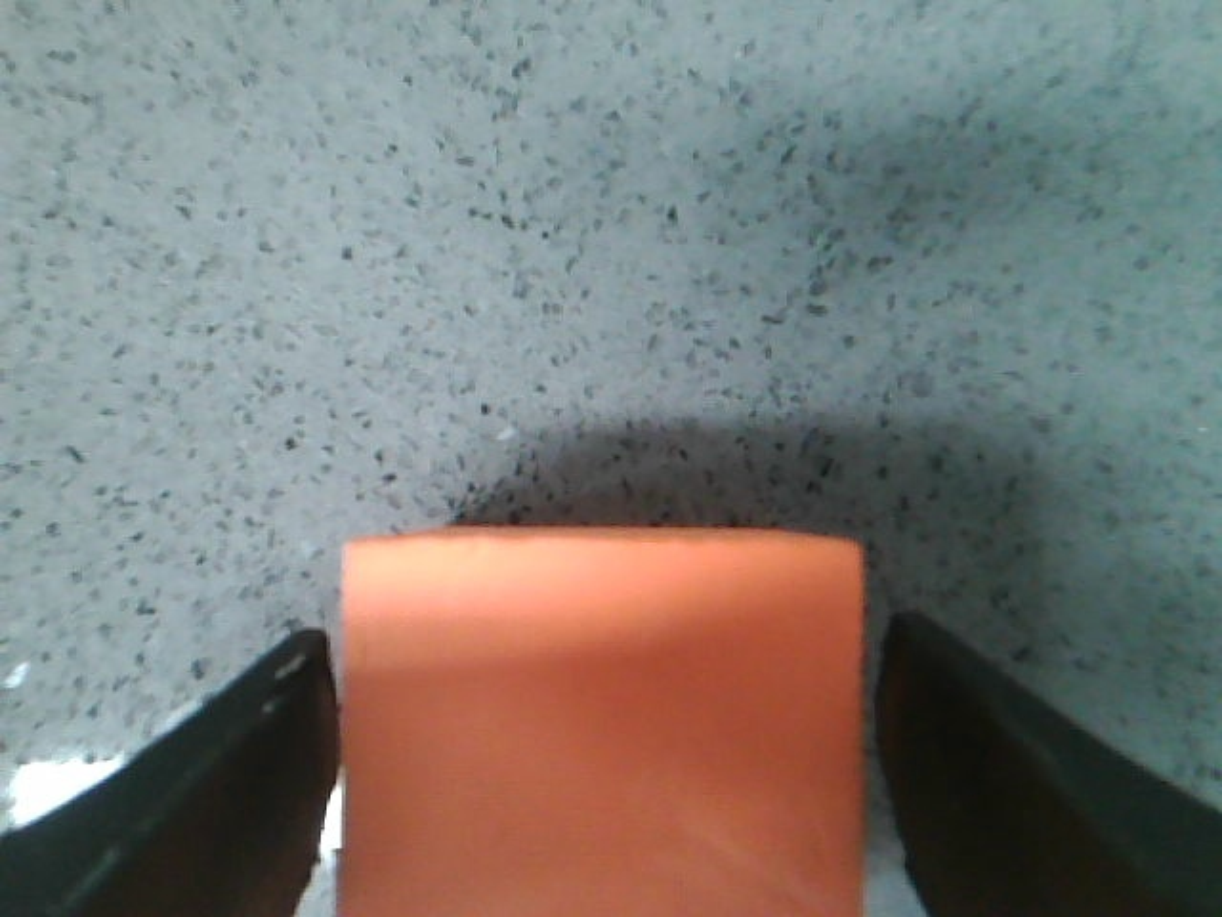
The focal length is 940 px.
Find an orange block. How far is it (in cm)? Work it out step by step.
Location: (604, 721)
Opposite edges: (342, 722), (860, 722)
Apparent size = 860 - 342 = 518 px
Actual size: about 5.8 cm
Distance = focal length * actual size / apparent size = 940 * 5.8 / 518 = 10.5 cm
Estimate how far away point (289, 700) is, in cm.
9.6
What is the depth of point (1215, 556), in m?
0.171
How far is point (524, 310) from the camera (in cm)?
17.5
